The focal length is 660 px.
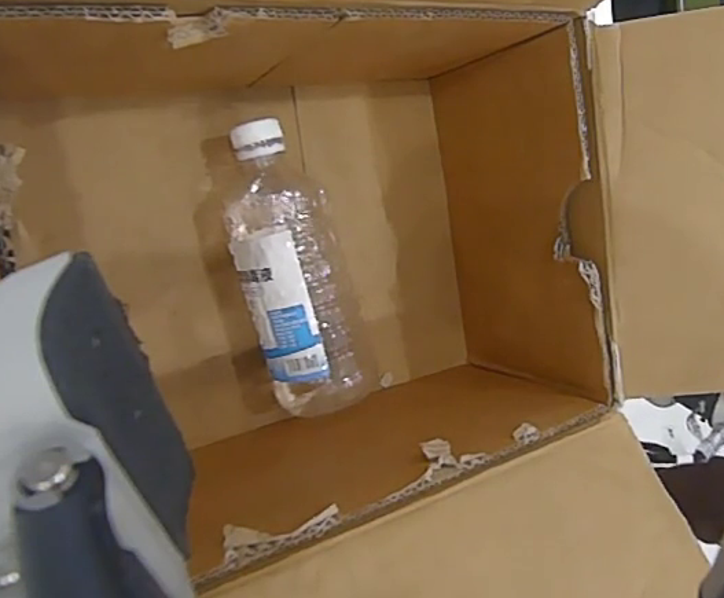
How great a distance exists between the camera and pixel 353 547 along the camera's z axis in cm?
30.0

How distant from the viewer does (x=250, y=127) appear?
0.39 metres

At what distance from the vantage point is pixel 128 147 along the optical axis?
40.2 cm

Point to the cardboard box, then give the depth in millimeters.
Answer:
(495, 206), 451 millimeters

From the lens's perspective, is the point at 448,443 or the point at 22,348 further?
the point at 448,443

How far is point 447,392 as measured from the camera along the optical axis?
1.499ft

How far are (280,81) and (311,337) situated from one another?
0.544 feet

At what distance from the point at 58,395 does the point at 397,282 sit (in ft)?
1.33

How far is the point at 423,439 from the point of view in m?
0.38

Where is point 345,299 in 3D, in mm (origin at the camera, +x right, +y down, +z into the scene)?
(-10, 0, 420)

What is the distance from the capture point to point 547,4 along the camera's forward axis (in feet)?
1.09

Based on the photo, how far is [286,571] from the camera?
28.7 centimetres

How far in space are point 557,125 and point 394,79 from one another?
0.443 ft

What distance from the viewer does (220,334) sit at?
435 mm

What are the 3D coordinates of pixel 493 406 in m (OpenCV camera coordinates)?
(0.084, 0.069, 0.415)

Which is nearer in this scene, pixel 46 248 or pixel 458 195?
pixel 46 248

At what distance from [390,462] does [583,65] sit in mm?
248

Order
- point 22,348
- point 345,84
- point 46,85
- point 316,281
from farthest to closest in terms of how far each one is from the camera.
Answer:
point 345,84, point 316,281, point 46,85, point 22,348
